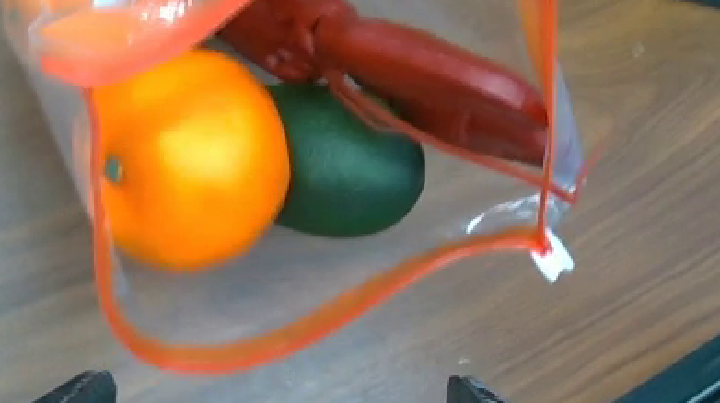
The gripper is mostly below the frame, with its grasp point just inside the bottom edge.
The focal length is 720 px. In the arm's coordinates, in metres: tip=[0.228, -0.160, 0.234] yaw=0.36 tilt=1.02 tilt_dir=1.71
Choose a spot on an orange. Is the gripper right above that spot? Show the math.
Orange: pixel (194, 142)
Where the gripper would land: (143, 376)
Error right in the image: about -0.007 m (as if seen from straight overhead; perspective puts the point's pixel right of the landing spot)
Error up in the image: about 0.071 m
Image right, in the arm's axes = (cos(yaw), sin(yaw)) = (cos(0.36), sin(0.36)) = (0.936, 0.352)
Image up, in the arm's axes = (-sin(yaw), cos(yaw)) = (-0.352, 0.936)
Move = error right * image right + error up * image up = -0.007 * (0.936, 0.352) + 0.071 * (-0.352, 0.936) = (-0.032, 0.064) m
Target = tip + move = (0.228, -0.160) + (-0.032, 0.064) = (0.196, -0.096) m
Distance to move = sqrt((-0.032)^2 + 0.064^2) = 0.072 m
Lined up (within 0.02 m)? 0.072 >= 0.02, so no
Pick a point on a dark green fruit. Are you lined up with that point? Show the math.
Dark green fruit: pixel (358, 175)
Where the gripper would land: (143, 376)
Error right in the image: about 0.052 m
Error up in the image: about 0.069 m
Image right, in the arm's axes = (cos(yaw), sin(yaw)) = (cos(0.36), sin(0.36)) = (0.936, 0.352)
Image up, in the arm's axes = (-sin(yaw), cos(yaw)) = (-0.352, 0.936)
Move = error right * image right + error up * image up = 0.052 * (0.936, 0.352) + 0.069 * (-0.352, 0.936) = (0.024, 0.083) m
Target = tip + move = (0.228, -0.160) + (0.024, 0.083) = (0.252, -0.077) m
Distance to move = sqrt(0.024^2 + 0.083^2) = 0.086 m
Lined up (within 0.02 m)? 0.086 >= 0.02, so no
